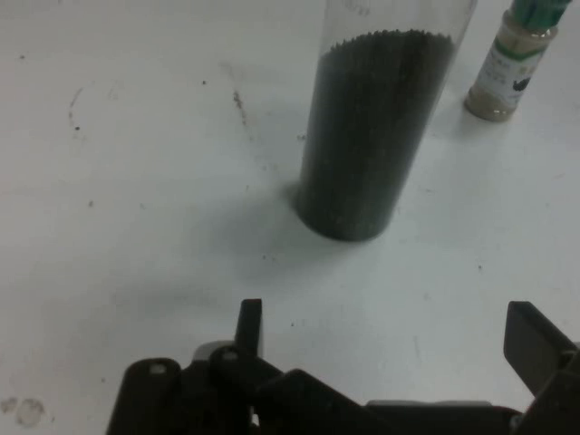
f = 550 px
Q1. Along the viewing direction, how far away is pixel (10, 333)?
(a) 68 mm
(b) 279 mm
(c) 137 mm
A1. (b)

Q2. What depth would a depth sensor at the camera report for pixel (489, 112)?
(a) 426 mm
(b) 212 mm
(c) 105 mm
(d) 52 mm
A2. (a)

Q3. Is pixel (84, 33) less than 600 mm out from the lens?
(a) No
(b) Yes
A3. (b)

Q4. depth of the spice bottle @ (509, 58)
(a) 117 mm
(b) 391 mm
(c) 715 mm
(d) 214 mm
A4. (b)

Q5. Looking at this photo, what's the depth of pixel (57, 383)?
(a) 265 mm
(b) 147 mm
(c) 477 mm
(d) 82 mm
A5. (a)

